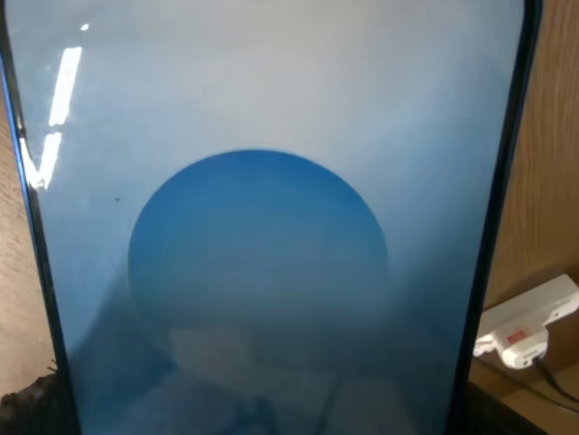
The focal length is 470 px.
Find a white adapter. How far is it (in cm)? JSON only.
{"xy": [514, 321], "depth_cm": 48.1}
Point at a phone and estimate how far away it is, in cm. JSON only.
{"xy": [264, 123], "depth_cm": 6.6}
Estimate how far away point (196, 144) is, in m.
0.07
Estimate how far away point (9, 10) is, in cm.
6.1
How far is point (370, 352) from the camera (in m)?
0.08
